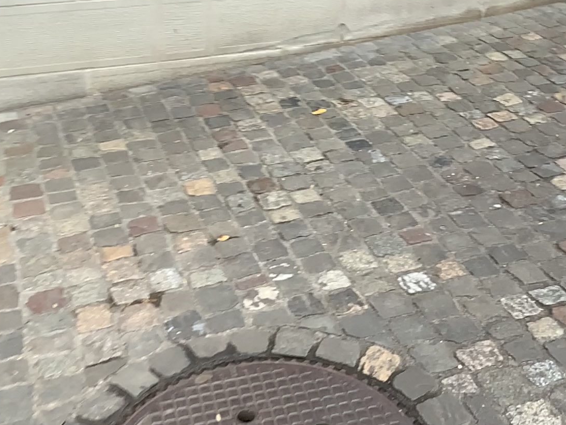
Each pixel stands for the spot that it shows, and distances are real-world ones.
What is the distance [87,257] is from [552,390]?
1320mm

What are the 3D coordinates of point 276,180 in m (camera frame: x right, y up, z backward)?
(-0.02, 0.11, -2.78)

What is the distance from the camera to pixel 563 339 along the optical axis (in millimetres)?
2036

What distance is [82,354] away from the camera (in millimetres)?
2033

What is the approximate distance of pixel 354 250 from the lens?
2411mm

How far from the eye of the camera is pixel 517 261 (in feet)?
7.64

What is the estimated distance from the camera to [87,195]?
272 centimetres

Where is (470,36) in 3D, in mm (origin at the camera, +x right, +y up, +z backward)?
(892, 834, -3893)

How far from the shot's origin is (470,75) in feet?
11.5

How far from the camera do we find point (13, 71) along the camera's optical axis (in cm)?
330

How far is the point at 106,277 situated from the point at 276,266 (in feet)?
1.56

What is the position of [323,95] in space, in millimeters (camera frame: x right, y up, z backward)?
(165, 479, -3361)

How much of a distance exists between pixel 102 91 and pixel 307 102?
2.82ft

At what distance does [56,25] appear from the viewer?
3283 mm

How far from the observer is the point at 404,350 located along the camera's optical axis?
2.02 meters
